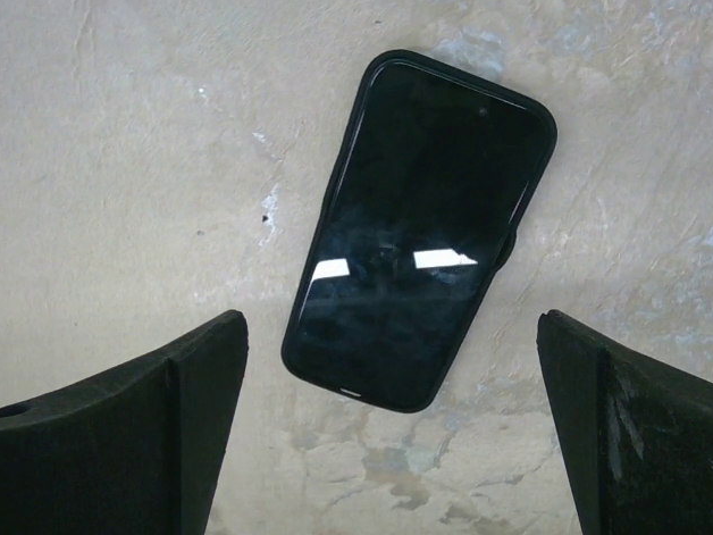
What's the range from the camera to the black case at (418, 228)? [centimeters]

19.7

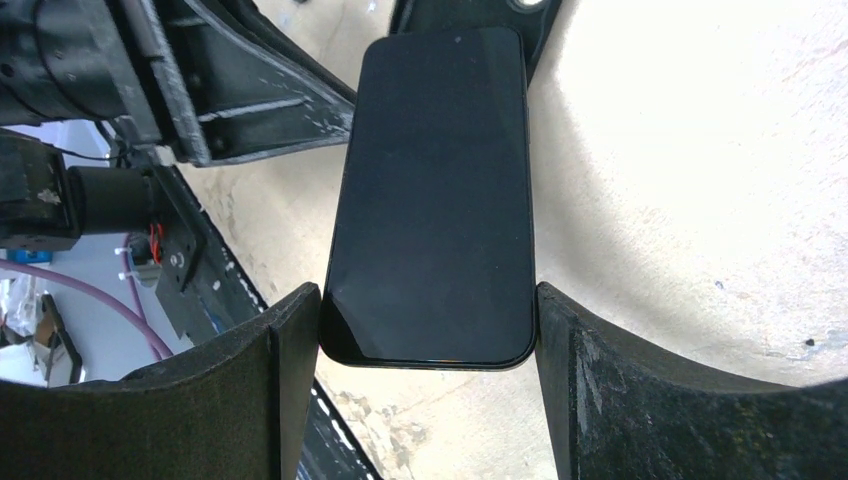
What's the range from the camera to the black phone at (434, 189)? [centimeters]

15.4

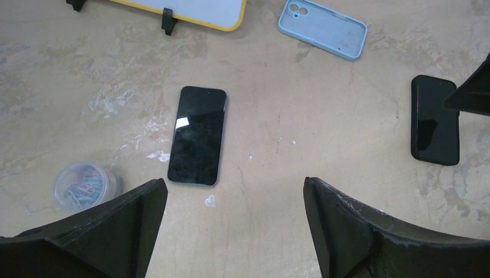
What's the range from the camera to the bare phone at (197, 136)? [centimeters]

35.9

